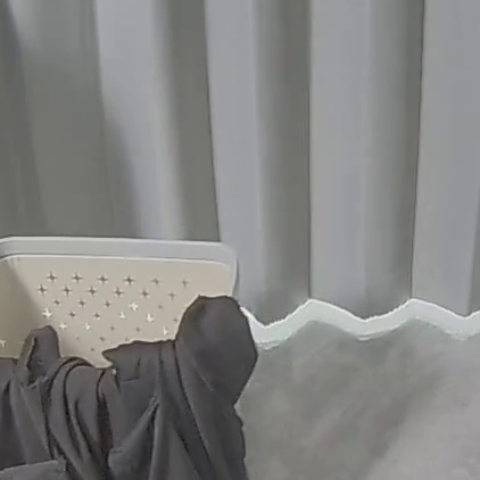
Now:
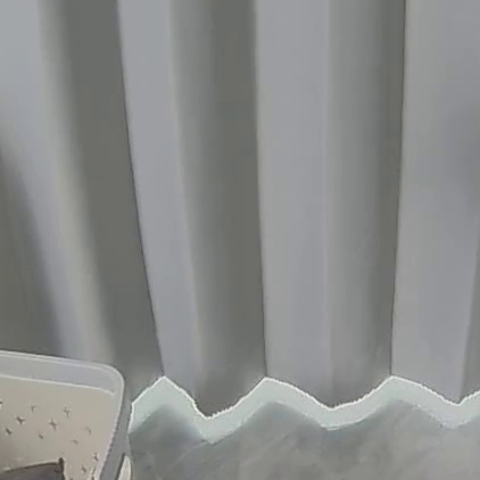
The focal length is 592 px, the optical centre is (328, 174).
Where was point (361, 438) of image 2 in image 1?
[388, 343]
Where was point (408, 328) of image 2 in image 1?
[425, 258]
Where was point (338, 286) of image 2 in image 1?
[372, 217]
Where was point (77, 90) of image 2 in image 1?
[176, 61]
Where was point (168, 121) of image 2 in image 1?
[247, 85]
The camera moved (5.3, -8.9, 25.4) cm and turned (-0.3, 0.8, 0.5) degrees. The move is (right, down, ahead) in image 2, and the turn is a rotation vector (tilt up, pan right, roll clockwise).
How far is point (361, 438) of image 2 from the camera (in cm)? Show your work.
Same point in image 1: (388, 343)
Lens distortion: too large to triangulate
Depth ≈ 89.9 cm
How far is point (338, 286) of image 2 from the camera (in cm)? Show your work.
Same point in image 1: (372, 217)
Lens distortion: small
With the camera's turn undone = (372, 217) rotated by (0.3, -0.8, -0.5) degrees = (364, 213)
Parallax in y = 213 − 286 = -73 px
Pixels from centre = 213 − 174 = 39 px
Depth = (focal length × move down − pixels from centre × move ahead) / parallax = (592 × (-8.9) − 39 × 25.4) / (-73) = (-5268.8 − 990.6) / (-73) = -6259.4 / (-73) = 85.7 cm
